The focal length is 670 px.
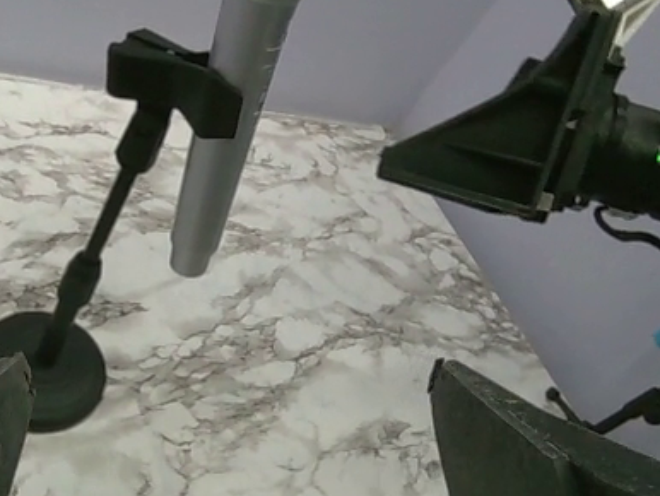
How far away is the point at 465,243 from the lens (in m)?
1.078

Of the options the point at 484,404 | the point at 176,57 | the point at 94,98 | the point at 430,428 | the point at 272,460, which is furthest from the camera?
the point at 94,98

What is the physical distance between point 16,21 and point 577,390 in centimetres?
84.2

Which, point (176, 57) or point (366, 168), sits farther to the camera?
point (366, 168)

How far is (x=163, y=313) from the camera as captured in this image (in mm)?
643

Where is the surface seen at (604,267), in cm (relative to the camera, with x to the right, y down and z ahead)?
(35.9, 2.8, 92.2)

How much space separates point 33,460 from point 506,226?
29.79 inches

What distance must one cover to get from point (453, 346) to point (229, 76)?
0.602 m

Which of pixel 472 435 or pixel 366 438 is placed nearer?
pixel 472 435

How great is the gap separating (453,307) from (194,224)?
1.919ft

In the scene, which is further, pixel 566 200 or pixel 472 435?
pixel 566 200

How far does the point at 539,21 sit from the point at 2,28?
2.361 feet

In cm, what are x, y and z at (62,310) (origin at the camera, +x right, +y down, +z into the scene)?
(-19.4, 4.5, 46.5)

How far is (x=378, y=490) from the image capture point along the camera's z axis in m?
0.644

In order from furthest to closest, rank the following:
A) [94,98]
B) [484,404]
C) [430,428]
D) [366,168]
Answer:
[366,168] > [94,98] > [430,428] > [484,404]

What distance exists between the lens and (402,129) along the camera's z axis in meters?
1.192

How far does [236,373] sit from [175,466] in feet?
0.407

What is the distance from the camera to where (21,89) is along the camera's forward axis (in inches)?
29.32

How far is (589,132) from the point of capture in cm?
35.5

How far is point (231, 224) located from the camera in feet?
2.572

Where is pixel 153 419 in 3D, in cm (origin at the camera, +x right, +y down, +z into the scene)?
(-15.3, 14.9, 56.0)

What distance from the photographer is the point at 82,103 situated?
0.788 meters

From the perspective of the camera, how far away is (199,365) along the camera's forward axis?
2.052ft
